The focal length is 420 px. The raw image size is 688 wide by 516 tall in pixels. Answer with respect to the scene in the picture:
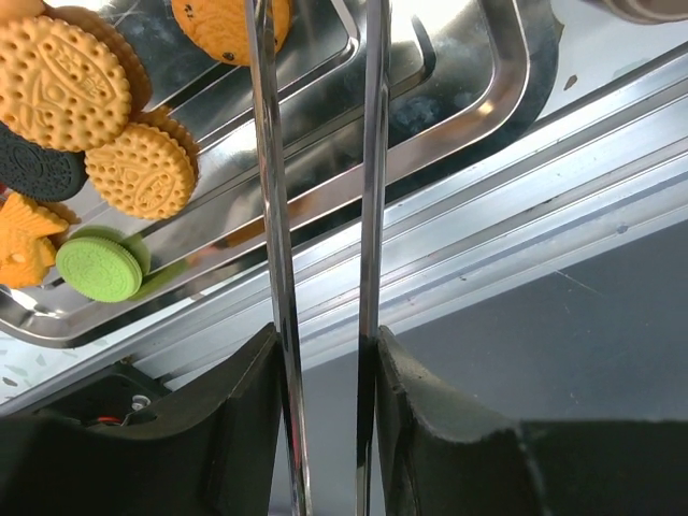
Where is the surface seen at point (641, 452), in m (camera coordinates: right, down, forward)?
(0.023, 0.015, 0.032)

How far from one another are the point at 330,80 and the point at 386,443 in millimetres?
144

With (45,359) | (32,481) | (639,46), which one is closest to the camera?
(32,481)

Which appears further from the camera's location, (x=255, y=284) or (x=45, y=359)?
(x=45, y=359)

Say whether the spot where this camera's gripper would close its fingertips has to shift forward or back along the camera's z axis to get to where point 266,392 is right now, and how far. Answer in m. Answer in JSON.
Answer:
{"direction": "back", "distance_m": 0.040}

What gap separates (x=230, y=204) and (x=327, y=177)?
54mm

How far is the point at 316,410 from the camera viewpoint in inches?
13.38

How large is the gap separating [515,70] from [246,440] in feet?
0.54

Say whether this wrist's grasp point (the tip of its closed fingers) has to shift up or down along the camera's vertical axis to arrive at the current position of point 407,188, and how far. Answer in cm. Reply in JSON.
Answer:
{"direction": "up", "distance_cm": 6.0}

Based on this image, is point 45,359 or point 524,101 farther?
point 45,359

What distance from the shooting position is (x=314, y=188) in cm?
21.1

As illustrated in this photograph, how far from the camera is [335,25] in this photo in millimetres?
163

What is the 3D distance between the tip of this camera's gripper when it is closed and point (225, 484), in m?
0.08

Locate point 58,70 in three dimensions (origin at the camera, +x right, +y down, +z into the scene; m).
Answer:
(-0.110, -0.072, 0.156)

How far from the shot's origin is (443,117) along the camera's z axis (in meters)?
0.19

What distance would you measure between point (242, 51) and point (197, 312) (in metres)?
0.17

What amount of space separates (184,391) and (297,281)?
0.17 metres

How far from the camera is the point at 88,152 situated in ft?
0.61

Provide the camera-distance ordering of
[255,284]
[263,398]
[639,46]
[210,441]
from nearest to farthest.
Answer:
[210,441] < [263,398] < [639,46] < [255,284]

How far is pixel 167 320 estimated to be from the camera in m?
0.28

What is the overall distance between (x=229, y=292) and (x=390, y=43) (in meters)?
0.17

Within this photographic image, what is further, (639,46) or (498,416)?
(639,46)

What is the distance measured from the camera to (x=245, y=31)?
0.518 ft

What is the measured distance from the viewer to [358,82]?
177 mm

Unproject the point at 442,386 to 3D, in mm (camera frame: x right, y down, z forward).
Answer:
(20, 27, 91)

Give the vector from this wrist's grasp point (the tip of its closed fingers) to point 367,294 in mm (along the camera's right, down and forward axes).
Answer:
(13, -15, -23)

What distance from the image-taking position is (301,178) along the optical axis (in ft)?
0.68
